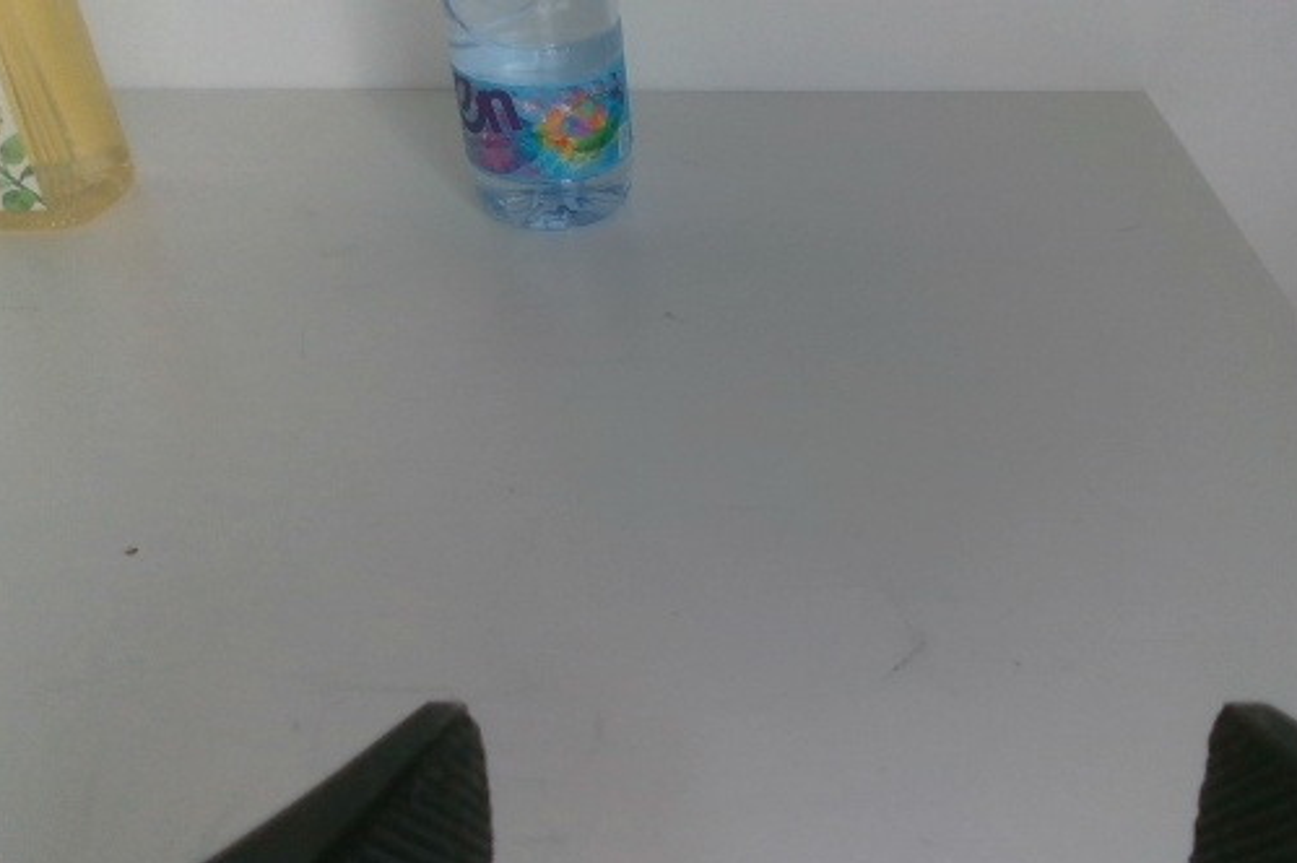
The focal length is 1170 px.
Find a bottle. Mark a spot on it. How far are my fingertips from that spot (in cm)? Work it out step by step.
Where the fingertips would meet: pixel (842, 790), depth ≈ 11.9 cm
Bottle: pixel (536, 48), depth ≈ 43.4 cm
Forward = object depth − fingertip depth = 43.4 − 11.9 = 31.5 cm
Right of the fingertips ≈ -9.3 cm
Down from the fingertips ≈ -18.9 cm
Straight-line distance = √(forward² + right² + down²) = √(31.5² + (-9.3)² + (-18.9)²) = 37.9 cm
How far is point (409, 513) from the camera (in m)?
0.338
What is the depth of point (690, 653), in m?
0.297
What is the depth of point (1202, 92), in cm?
60.8
